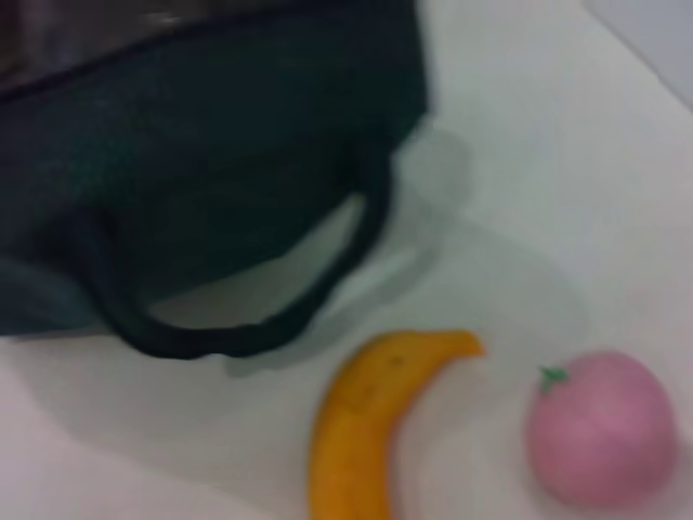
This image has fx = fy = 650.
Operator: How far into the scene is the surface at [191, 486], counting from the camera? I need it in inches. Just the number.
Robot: 11.4
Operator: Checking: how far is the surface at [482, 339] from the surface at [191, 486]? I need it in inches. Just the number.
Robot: 6.1
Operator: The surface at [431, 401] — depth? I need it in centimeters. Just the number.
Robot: 31.4
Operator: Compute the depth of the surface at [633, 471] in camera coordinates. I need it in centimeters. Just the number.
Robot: 26.7
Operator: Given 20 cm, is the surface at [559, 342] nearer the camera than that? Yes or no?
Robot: No.
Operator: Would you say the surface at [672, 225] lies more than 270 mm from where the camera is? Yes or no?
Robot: Yes.
